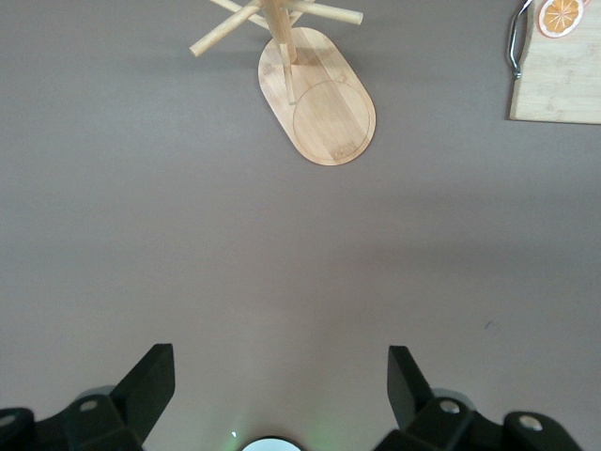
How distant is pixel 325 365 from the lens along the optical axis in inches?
26.42

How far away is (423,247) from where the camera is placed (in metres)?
0.618

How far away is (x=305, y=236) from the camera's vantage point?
2.031ft

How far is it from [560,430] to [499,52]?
0.605 m

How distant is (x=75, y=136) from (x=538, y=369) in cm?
90.7

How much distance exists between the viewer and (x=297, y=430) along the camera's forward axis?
70.3cm

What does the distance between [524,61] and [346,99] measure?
0.268 m

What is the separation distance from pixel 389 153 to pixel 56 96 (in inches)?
21.38

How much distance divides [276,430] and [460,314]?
41.4 cm

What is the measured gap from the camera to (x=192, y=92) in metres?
0.574

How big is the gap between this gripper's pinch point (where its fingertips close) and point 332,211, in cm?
45.8

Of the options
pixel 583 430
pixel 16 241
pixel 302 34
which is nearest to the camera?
pixel 302 34

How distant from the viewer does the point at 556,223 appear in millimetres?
604

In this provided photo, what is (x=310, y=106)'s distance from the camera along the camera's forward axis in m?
0.564

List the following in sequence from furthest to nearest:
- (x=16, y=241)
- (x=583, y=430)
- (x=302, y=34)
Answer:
1. (x=583, y=430)
2. (x=16, y=241)
3. (x=302, y=34)

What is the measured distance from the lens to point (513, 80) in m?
0.557

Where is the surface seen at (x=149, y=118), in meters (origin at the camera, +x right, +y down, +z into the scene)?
(-0.248, -0.179, 0.585)

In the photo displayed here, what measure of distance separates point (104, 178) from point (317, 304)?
42.3cm

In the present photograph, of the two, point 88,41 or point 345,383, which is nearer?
point 88,41

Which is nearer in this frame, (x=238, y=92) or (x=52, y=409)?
(x=238, y=92)

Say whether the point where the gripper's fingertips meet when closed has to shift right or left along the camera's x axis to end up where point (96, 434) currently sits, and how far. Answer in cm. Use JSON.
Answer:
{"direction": "left", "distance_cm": 4.1}

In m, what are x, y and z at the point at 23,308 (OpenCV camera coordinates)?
(-0.514, 0.145, 0.663)

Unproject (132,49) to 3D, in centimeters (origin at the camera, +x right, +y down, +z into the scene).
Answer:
(-26.6, -28.1, 56.3)

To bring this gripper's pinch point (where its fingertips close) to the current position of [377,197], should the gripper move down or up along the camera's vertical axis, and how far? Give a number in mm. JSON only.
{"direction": "up", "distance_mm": 115}

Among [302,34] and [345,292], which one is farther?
[345,292]

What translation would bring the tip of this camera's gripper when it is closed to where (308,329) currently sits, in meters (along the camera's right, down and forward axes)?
(0.019, 0.118, 0.492)

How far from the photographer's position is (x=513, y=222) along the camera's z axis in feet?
1.985
